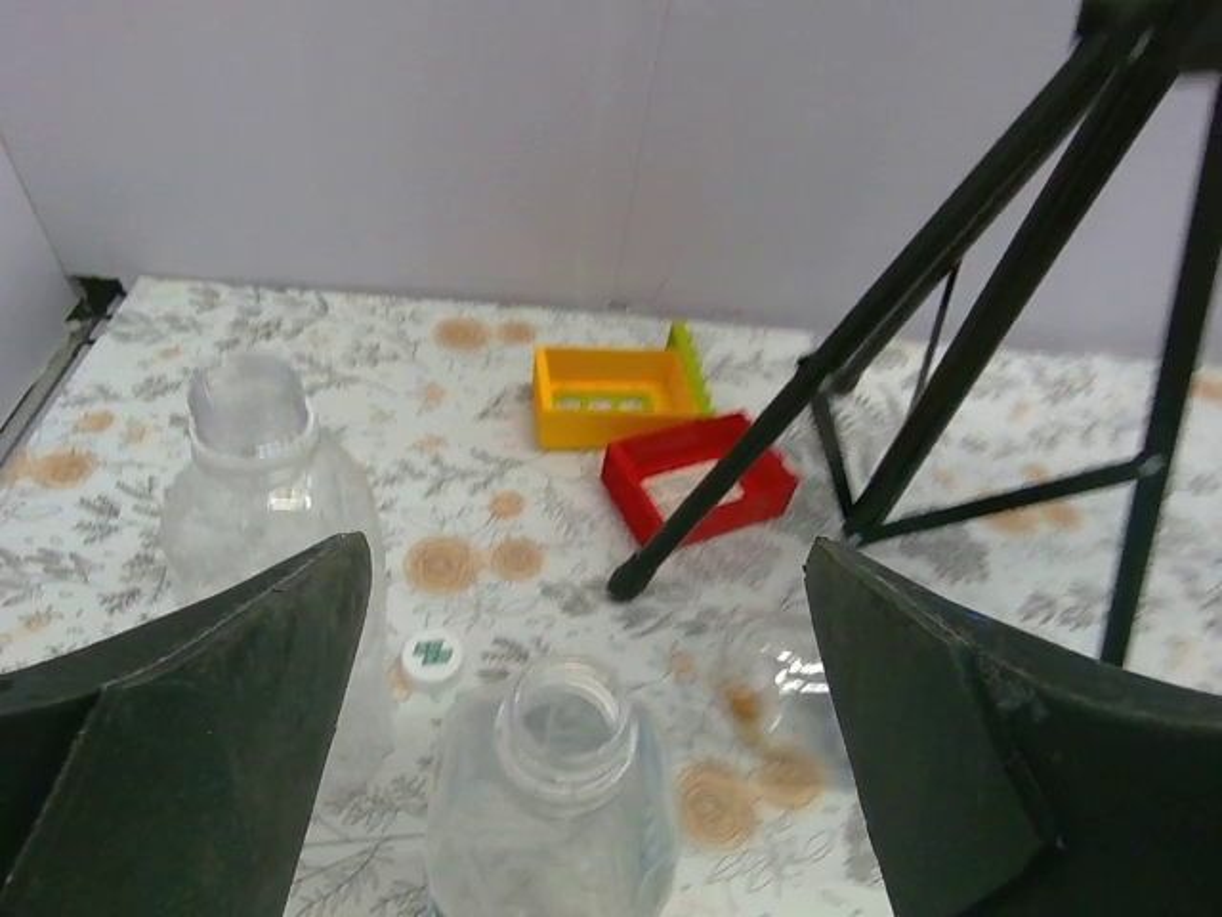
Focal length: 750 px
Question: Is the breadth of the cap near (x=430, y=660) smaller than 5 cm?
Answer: yes

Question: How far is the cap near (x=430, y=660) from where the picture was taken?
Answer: The cap near (x=430, y=660) sits 35.7 cm from the camera.

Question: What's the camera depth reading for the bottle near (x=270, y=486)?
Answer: The bottle near (x=270, y=486) appears at a camera distance of 19.8 cm.

